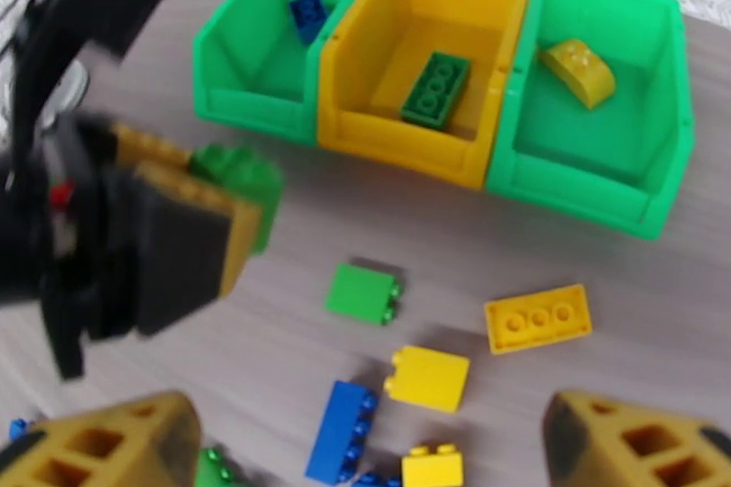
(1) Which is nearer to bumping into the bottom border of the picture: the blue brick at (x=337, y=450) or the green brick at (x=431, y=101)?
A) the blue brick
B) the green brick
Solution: A)
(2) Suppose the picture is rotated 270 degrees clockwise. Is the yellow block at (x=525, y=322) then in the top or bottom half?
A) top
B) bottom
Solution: A)
